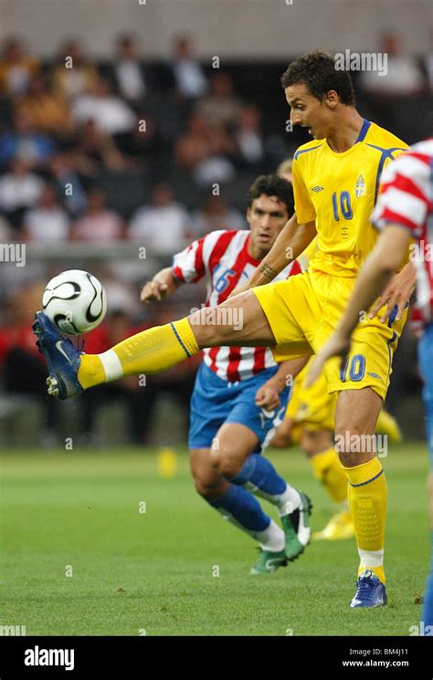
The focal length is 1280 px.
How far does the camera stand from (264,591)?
708 cm

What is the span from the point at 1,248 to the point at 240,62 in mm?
6113

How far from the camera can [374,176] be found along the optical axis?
6.46 meters

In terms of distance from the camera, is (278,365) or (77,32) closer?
(278,365)

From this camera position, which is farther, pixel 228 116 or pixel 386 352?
pixel 228 116

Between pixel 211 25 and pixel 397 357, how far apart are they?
6621mm

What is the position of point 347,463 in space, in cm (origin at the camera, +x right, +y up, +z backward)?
(66, -62, -643)

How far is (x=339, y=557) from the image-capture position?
870 cm

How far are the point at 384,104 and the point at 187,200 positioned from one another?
12.5ft

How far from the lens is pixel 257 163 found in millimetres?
20188

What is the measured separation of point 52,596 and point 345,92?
121 inches

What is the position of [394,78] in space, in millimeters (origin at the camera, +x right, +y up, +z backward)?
(2881, 4252, -20828)

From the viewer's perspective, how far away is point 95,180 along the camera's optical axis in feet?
63.0

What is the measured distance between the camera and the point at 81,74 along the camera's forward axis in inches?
787

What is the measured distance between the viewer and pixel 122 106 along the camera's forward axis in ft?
65.7

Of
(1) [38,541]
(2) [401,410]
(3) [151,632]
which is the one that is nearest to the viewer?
(3) [151,632]

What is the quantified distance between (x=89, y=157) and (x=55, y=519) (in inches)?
380

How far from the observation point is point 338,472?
1004 centimetres

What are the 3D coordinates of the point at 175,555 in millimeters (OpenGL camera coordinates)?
(-277, -1471, -8766)

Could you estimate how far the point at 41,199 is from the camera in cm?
1856

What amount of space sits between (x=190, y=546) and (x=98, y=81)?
12.2 meters

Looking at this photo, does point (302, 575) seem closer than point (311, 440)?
Yes

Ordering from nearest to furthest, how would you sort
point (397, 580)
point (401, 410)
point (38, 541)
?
1. point (397, 580)
2. point (38, 541)
3. point (401, 410)
